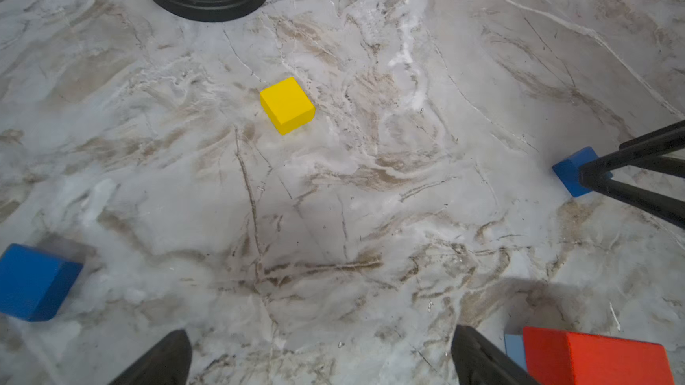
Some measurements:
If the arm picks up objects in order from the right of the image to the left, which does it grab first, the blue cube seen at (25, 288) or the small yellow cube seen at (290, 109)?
the small yellow cube
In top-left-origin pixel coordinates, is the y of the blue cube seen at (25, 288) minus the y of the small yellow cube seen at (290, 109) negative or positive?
positive
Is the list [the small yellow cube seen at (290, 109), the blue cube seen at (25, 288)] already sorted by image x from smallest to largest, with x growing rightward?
no
